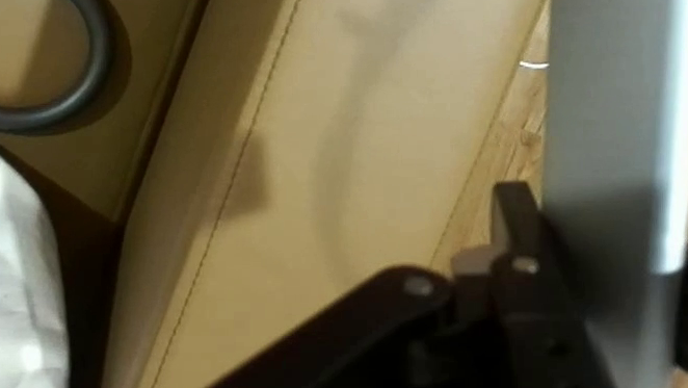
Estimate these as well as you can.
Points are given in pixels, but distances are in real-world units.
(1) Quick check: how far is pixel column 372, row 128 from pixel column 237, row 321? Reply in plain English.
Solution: About 3.7 inches, straight-line.
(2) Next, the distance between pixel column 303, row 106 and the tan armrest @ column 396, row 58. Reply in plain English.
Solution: About 1.6 inches apart.
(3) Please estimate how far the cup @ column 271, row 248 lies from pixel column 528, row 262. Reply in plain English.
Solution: No cup in view, so I can't say.
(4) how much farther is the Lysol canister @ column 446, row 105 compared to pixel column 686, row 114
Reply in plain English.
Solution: I can't see the Lysol canister here.
